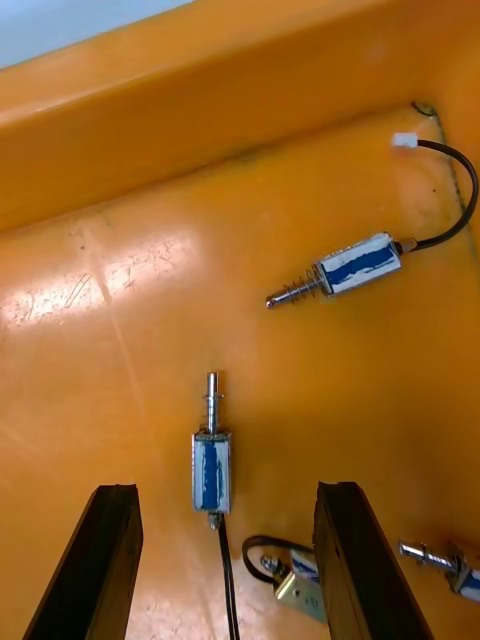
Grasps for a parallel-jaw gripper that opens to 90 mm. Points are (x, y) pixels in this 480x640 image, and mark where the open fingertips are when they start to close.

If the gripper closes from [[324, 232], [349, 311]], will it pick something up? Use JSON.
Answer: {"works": true}

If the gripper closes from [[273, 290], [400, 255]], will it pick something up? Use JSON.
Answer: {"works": false, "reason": "too_narrow"}

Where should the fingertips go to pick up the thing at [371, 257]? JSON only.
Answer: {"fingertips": [[319, 229], [354, 316]]}

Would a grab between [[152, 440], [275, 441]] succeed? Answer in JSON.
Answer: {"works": true}

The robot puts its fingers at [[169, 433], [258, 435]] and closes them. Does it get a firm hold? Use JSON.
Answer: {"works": true}

